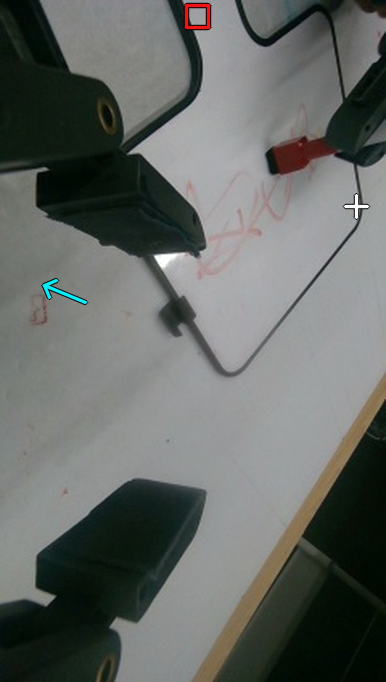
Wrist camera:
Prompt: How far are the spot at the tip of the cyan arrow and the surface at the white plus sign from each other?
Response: 0.272 meters

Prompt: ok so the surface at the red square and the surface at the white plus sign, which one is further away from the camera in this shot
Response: the surface at the white plus sign

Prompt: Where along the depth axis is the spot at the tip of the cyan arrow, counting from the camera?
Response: 0.156 meters

